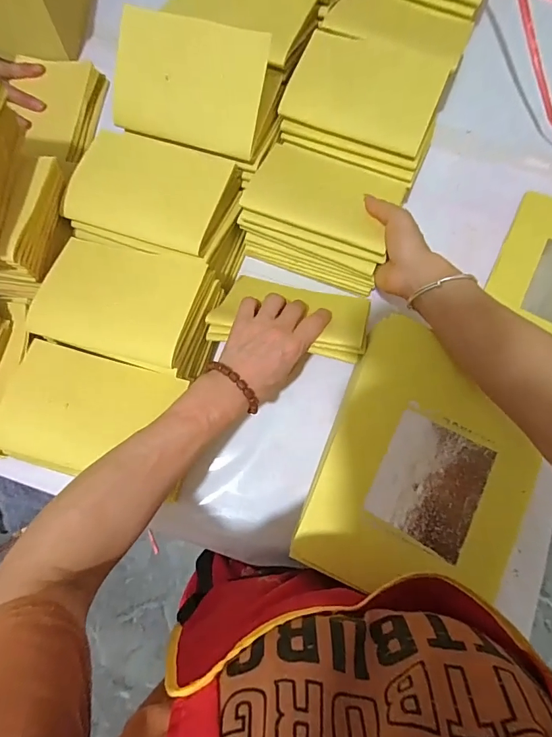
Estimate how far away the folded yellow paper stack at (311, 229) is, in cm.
48.1
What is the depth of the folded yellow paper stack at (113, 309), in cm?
45.0
